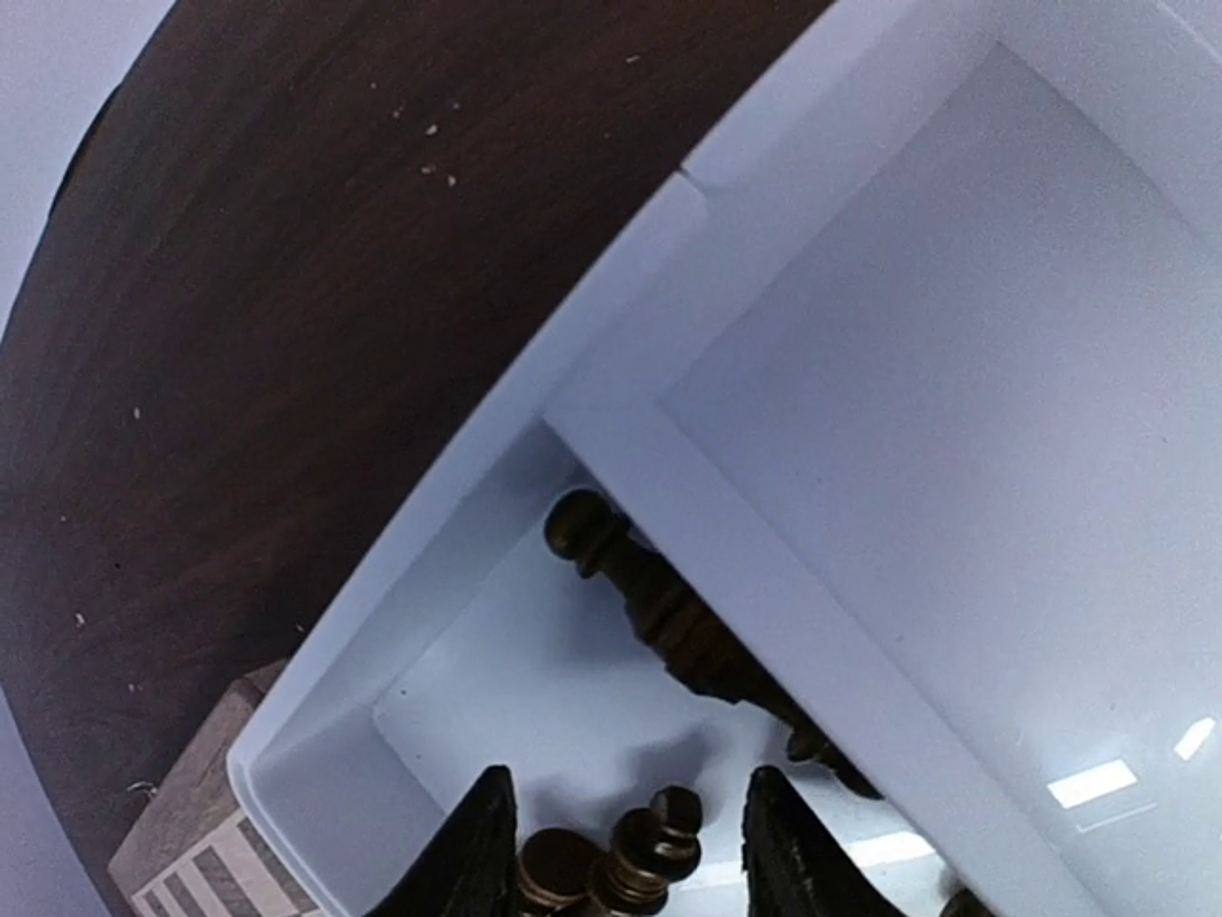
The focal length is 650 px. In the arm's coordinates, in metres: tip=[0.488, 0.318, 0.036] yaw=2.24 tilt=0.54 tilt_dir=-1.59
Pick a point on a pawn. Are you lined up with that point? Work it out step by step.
Pawn: pixel (655, 849)
Spot straight below the gripper: (661, 762)
Offset right in the image: about 0.003 m
Offset up in the image: about -0.012 m
Image right, in the arm's axes = (cos(yaw), sin(yaw)) = (cos(2.24), sin(2.24)) = (-0.620, 0.784)
Image up, in the arm's axes = (-sin(yaw), cos(yaw)) = (-0.784, -0.620)
Move = offset right * image right + offset up * image up = 0.003 * (-0.620, 0.784) + (-0.012) * (-0.784, -0.620) = (0.008, 0.010) m
Goal = tip + move = (0.488, 0.318) + (0.008, 0.010) = (0.496, 0.328) m
Length of the move = sqrt(0.008^2 + 0.010^2) = 0.013 m
Lined up (within 0.02 m)? 0.013 < 0.02, so yes
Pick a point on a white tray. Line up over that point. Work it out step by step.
White tray: pixel (888, 371)
Spot straight below the gripper: (661, 762)
Offset right in the image: about 0.034 m
Offset up in the image: about 0.065 m
Image right, in the arm's axes = (cos(yaw), sin(yaw)) = (cos(2.24), sin(2.24)) = (-0.620, 0.784)
Image up, in the arm's axes = (-sin(yaw), cos(yaw)) = (-0.784, -0.620)
Move = offset right * image right + offset up * image up = 0.034 * (-0.620, 0.784) + 0.065 * (-0.784, -0.620) = (-0.072, -0.014) m
Goal = tip + move = (0.488, 0.318) + (-0.072, -0.014) = (0.416, 0.304) m
Length of the move = sqrt((-0.072)^2 + (-0.014)^2) = 0.073 m
Already lined up (within 0.02 m)? 0.073 >= 0.02, so no
